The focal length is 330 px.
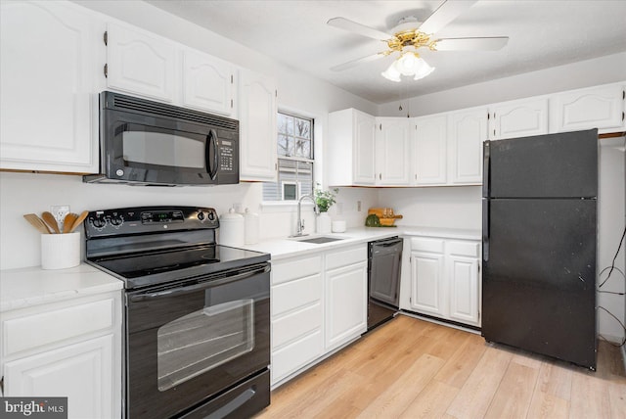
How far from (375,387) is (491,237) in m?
1.51

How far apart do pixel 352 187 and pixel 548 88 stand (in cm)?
211

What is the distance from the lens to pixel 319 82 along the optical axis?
3.38 m

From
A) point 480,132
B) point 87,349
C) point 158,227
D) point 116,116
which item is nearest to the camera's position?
point 87,349

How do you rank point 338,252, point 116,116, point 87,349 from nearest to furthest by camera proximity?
point 87,349
point 116,116
point 338,252

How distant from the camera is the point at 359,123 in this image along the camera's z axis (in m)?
3.41

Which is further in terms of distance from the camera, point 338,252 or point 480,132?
point 480,132

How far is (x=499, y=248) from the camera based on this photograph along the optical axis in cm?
265

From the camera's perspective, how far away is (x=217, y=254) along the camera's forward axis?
1.96 m

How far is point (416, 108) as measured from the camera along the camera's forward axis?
13.0 ft

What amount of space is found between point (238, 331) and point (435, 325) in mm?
2231

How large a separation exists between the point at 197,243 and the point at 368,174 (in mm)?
2005

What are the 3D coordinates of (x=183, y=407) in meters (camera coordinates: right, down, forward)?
(-0.60, 0.92, 1.52)

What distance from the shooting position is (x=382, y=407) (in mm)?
1966

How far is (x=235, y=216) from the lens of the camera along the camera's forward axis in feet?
7.70

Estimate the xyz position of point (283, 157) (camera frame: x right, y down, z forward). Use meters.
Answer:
(-0.29, -0.50, 3.13)

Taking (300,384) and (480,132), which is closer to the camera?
(300,384)

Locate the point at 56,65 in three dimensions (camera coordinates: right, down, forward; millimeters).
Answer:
(-1144, -643, 1451)

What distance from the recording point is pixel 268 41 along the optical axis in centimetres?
257

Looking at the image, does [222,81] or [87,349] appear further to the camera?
[222,81]

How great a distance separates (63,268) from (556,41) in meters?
3.64

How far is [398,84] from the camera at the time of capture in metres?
3.57

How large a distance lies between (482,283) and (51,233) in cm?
301
